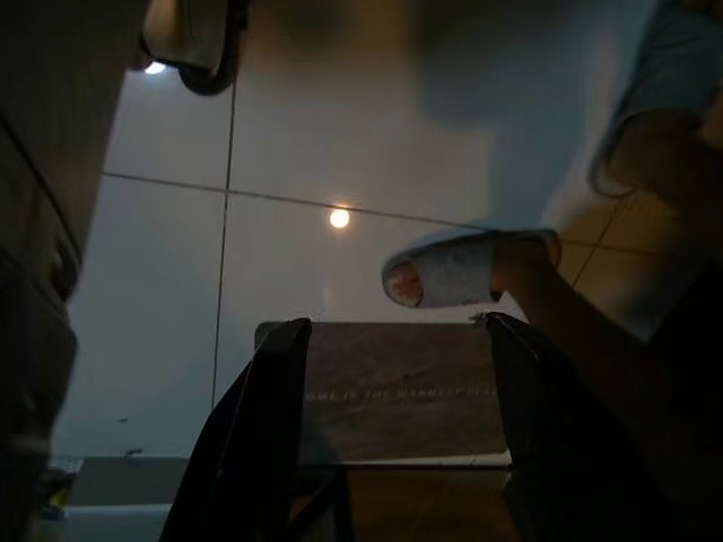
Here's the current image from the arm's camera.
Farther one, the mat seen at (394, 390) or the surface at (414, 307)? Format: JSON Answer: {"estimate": "mat seen at (394, 390)"}
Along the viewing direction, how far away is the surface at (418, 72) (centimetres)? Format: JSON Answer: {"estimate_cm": 51.9}
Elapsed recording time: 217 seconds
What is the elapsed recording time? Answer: The elapsed recording time is 217 seconds.
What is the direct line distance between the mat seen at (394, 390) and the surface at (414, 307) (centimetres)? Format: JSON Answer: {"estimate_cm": 20.1}
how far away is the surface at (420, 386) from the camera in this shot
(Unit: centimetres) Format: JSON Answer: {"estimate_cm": 81.6}
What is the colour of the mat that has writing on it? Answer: Dark brown
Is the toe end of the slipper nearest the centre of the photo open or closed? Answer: The toe end of that slipper is open.
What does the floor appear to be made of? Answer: The floor appears to be made of glossy tiles.
